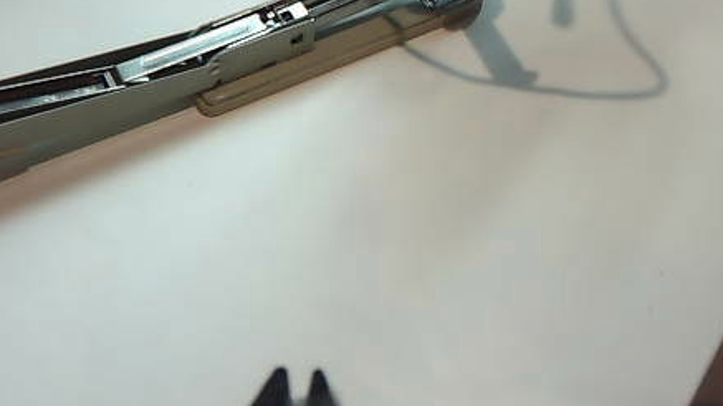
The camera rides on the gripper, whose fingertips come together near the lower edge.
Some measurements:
How far past the fingertips, in the pointing direction, is the whole stapler at column 158, row 68?
Answer:
~21.2 centimetres.
I need to line up with the whole stapler at column 158, row 68. How far sideways?
Answer:
Left: 8.1 centimetres.
